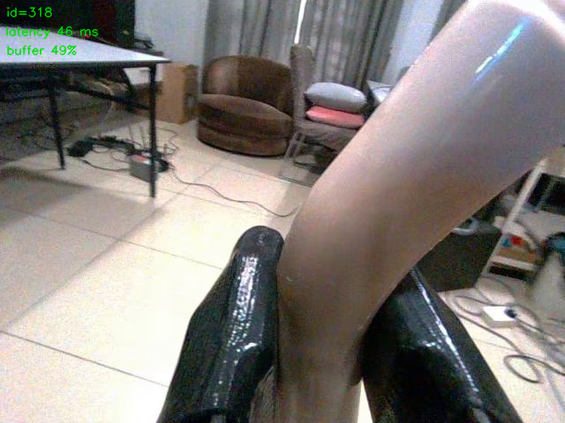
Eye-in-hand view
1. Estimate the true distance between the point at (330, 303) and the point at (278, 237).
2.3 centimetres
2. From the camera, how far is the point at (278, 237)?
8.1 centimetres
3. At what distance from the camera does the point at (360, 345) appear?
6.9 centimetres
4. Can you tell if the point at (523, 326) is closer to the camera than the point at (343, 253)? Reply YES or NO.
NO
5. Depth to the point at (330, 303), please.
6.3 centimetres
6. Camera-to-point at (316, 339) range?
6.7 centimetres
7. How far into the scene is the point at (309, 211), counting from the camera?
6.4 centimetres
